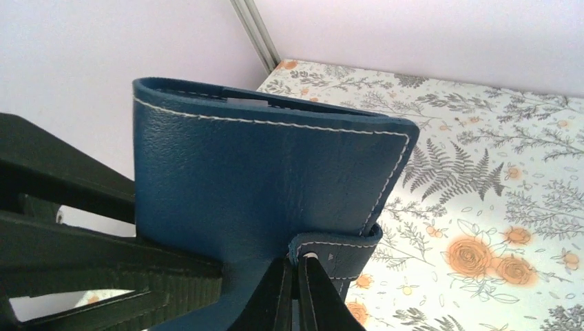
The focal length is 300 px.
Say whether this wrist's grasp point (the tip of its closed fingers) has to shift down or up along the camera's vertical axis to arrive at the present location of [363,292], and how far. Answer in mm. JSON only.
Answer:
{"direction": "down", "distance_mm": 109}

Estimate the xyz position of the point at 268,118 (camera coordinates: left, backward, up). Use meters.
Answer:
(0.006, -0.070, 0.012)

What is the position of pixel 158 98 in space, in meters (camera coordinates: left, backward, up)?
(0.029, -0.063, 0.015)

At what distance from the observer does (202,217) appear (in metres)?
0.081

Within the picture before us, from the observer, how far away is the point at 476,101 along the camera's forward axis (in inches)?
17.03

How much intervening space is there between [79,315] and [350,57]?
1.854 ft

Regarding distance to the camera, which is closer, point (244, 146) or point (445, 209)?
point (244, 146)

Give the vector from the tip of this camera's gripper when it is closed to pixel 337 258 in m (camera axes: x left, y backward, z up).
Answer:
(-0.013, -0.002, 0.004)

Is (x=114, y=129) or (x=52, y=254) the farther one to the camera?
(x=114, y=129)

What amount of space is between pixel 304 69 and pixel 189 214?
584mm

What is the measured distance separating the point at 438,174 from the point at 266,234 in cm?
36.1

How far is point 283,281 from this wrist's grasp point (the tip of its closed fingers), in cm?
2.2

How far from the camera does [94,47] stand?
42.5 cm

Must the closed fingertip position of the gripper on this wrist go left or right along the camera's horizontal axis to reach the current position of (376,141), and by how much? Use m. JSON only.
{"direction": "right", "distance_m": 0.021}

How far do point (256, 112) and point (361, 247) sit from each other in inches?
2.31

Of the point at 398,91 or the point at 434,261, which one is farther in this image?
the point at 398,91

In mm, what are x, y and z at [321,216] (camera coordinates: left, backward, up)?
(-8, -90, -15)

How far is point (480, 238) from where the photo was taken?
0.330 meters

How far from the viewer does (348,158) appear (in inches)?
3.19

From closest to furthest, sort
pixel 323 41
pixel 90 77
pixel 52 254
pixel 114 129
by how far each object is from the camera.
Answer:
pixel 52 254 → pixel 90 77 → pixel 114 129 → pixel 323 41

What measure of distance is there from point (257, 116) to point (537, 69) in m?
0.476

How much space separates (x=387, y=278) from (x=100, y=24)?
0.519 metres

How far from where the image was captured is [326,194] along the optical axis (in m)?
0.086

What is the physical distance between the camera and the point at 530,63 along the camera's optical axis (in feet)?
1.264

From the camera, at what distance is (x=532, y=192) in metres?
0.338

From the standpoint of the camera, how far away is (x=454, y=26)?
1.323 feet

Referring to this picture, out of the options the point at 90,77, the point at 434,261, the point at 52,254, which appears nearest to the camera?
the point at 52,254
